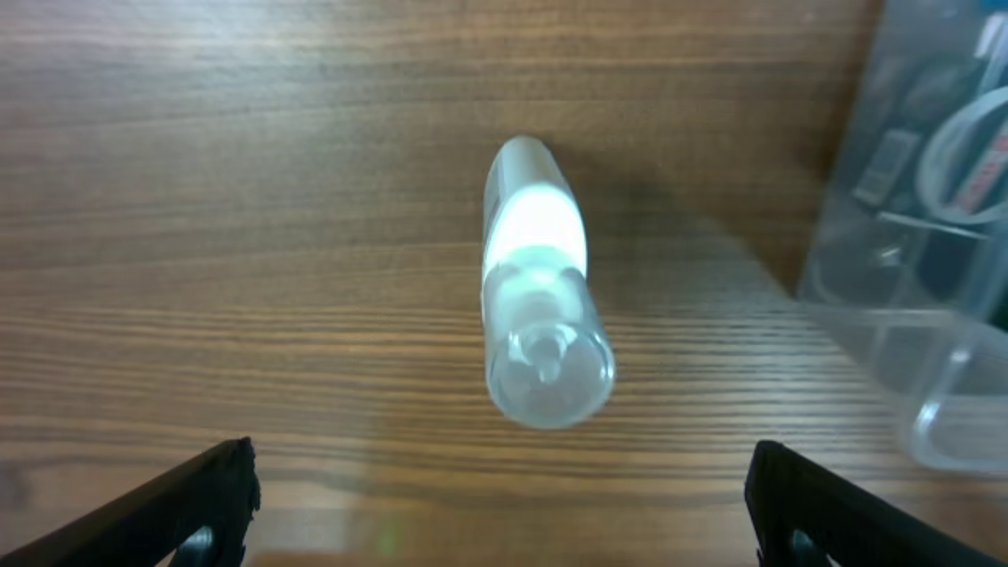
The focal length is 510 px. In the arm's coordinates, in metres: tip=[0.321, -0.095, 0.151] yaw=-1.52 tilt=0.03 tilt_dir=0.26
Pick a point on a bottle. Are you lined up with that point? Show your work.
Bottle: pixel (552, 361)
Spot straight below the gripper: (502, 385)
Offset right in the picture ≈ 0.010 m
Offset up in the picture ≈ 0.007 m
Picture right, in the arm's axes = (cos(yaw), sin(yaw)) = (cos(-1.52), sin(-1.52)) = (0.051, -0.999)
Picture up, in the arm's axes = (-sin(yaw), cos(yaw)) = (0.999, 0.051)
Move = offset right * picture right + offset up * picture up = 0.010 * (0.051, -0.999) + 0.007 * (0.999, 0.051) = (0.008, -0.010) m
New position = tip + move = (0.321, -0.095) + (0.008, -0.010) = (0.329, -0.105) m
Distance to move = sqrt(0.008^2 + (-0.010)^2) = 0.013 m
Lined up (within 0.02 m)? 0.013 < 0.02, so yes
